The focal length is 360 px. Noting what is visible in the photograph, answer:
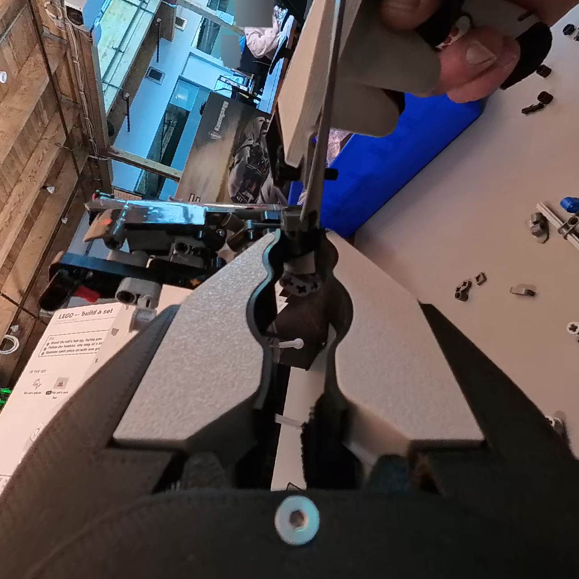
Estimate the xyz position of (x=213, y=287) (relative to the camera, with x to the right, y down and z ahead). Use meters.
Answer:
(-0.021, -0.001, 0.101)

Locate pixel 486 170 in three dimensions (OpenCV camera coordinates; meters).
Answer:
(0.181, -0.109, 0.318)

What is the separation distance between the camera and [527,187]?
27.2cm

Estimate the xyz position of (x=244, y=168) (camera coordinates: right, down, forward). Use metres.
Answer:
(-0.071, -0.195, 0.571)

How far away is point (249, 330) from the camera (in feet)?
0.286

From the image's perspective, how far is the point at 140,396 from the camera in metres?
0.073

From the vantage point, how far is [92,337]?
461 mm

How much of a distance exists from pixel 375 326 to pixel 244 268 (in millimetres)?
43

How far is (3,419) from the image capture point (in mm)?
441

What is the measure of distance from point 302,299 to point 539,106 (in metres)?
0.357

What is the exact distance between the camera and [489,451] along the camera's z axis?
0.062 metres

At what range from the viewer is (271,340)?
508 mm

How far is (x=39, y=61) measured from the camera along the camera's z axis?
450.9 centimetres

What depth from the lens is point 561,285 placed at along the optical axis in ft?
0.751
